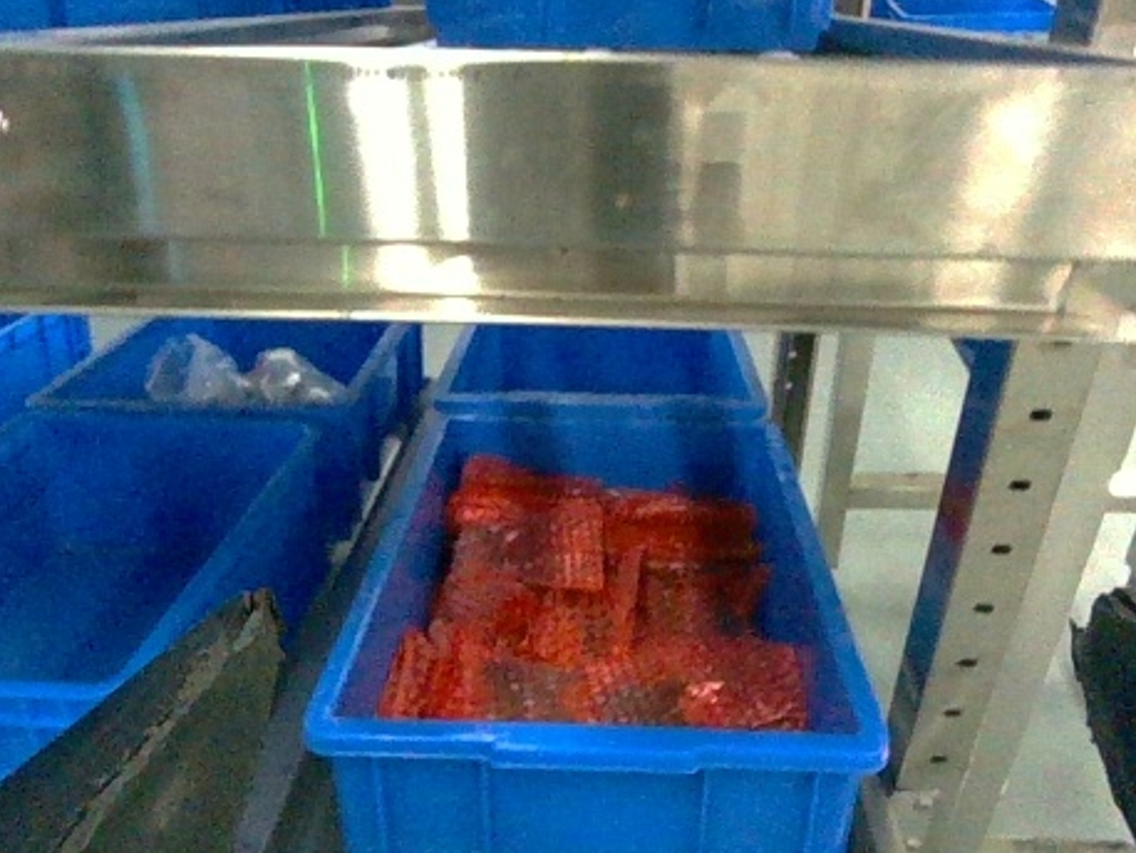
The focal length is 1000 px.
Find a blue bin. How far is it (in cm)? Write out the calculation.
Pixel: (497, 819)
Endpoints: (327, 662), (865, 677)
Span in pixels = √((865 − 327)² + (677 − 662)²) = 538 px
Physical span ≈ 34.8 cm
Distance = focal length × physical span / span in pixels = 1000 × 34.8 / 538 = 64.7 cm
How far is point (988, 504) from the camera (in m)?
0.591
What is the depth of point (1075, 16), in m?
0.465
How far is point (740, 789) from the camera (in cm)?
60.6
